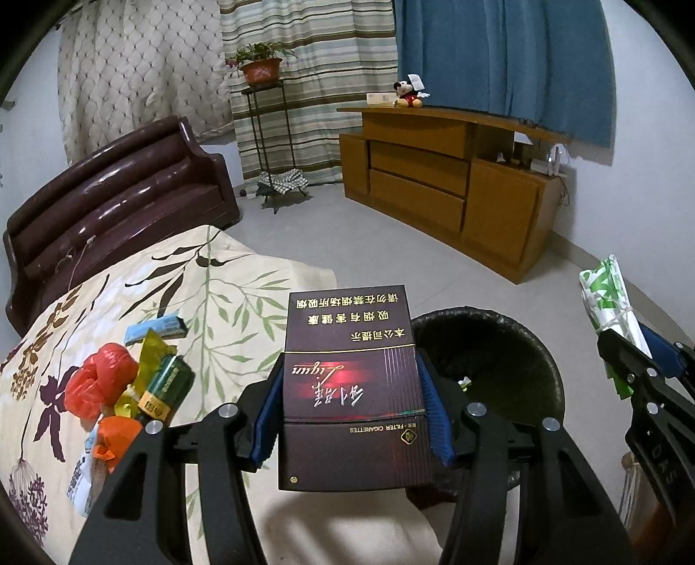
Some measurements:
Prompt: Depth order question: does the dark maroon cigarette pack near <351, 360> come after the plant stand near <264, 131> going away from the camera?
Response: no

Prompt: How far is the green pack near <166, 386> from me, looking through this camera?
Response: approximately 5.8 inches

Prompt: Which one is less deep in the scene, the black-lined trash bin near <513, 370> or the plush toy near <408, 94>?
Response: the black-lined trash bin

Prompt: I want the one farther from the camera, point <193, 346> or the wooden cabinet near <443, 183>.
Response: the wooden cabinet near <443, 183>

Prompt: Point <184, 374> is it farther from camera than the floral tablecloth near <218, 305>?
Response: no

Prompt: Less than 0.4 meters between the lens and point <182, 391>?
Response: yes

